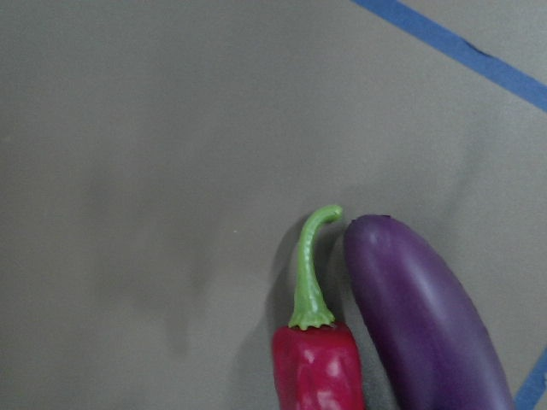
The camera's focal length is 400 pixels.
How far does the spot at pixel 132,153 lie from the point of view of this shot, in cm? 18.0 centimeters.
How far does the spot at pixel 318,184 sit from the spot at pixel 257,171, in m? 0.028 meters.
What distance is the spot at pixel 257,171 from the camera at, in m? 0.177 meters.
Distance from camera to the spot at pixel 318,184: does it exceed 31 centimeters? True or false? False.
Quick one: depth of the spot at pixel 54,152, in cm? 18.2 centimeters.
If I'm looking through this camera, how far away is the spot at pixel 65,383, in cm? 18.5 centimeters.
